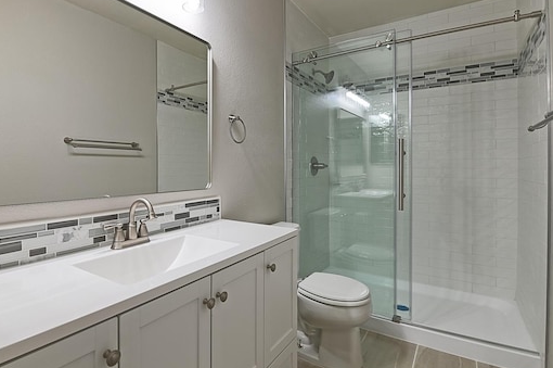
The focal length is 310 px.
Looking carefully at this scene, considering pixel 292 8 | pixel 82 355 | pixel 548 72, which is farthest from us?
pixel 292 8

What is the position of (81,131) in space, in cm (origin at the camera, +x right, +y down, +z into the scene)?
(-71, -19, 109)

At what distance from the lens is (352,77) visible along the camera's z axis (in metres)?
2.50

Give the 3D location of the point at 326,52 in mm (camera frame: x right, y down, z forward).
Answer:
(395, -1050, 2506)

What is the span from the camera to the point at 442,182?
111 inches

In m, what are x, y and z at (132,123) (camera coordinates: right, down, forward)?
(-0.61, -0.26, 1.28)

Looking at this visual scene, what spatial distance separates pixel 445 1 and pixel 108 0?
2557 mm

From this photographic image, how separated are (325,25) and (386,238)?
1.98 meters

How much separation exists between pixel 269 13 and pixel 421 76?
1.50m

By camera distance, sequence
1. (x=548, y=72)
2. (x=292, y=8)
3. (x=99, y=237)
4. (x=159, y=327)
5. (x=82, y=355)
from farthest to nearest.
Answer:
1. (x=292, y=8)
2. (x=548, y=72)
3. (x=99, y=237)
4. (x=159, y=327)
5. (x=82, y=355)

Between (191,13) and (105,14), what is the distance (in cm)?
48

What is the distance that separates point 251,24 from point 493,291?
2.78m

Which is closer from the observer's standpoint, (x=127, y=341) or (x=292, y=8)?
(x=127, y=341)

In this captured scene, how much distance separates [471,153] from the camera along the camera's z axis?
2728 millimetres

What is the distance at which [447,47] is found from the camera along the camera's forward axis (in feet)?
9.09

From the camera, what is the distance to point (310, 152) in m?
2.60

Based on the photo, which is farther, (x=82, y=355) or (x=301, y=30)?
(x=301, y=30)

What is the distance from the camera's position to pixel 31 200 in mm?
940

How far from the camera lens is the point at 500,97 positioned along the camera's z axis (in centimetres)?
262

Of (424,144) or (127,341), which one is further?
(424,144)

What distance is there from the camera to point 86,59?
3.62ft

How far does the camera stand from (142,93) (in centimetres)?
131

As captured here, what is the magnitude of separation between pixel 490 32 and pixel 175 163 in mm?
2733
